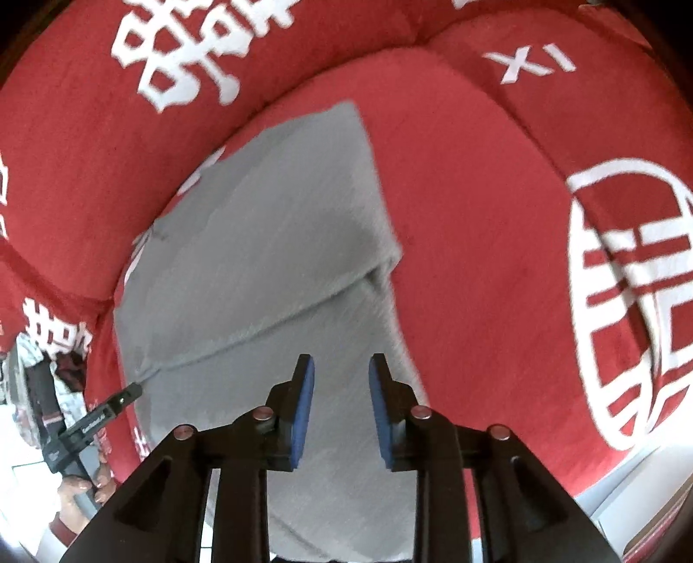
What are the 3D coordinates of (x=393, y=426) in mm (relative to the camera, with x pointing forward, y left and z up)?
(73, -16, -40)

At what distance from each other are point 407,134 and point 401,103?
3.9cm

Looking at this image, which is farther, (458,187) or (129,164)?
(129,164)

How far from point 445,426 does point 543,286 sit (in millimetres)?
116

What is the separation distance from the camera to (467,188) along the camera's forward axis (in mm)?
151

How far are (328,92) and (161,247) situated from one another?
271 mm

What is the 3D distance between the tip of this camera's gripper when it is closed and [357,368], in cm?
3.0

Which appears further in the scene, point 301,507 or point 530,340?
point 301,507

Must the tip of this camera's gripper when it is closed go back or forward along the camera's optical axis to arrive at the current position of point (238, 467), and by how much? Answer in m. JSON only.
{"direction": "back", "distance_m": 0.074}

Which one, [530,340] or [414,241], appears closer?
[530,340]

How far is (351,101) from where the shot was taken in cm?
19.4

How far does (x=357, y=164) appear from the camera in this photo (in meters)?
0.178

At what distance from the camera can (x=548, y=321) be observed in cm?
12.2

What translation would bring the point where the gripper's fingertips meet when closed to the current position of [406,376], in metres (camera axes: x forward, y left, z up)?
(0.018, -0.038, -0.011)

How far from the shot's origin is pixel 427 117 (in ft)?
0.551

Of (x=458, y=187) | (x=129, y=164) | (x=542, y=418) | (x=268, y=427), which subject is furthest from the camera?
(x=129, y=164)

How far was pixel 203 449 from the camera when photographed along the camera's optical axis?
0.216ft

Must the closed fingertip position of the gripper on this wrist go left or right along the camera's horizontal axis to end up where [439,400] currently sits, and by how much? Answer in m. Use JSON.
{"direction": "right", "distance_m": 0.058}

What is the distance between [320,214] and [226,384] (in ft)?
0.521

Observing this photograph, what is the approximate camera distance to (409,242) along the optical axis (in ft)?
0.527

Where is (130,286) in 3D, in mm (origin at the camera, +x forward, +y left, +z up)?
(326, 332, 14)

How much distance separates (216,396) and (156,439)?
18.5cm

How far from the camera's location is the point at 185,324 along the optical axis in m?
0.240

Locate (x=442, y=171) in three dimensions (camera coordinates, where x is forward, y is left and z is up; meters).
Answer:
(0.158, -0.069, 0.084)

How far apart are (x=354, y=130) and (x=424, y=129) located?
0.055 m

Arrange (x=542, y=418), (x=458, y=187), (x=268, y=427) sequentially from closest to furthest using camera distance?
(x=268, y=427) → (x=542, y=418) → (x=458, y=187)

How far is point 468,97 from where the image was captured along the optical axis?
0.530ft
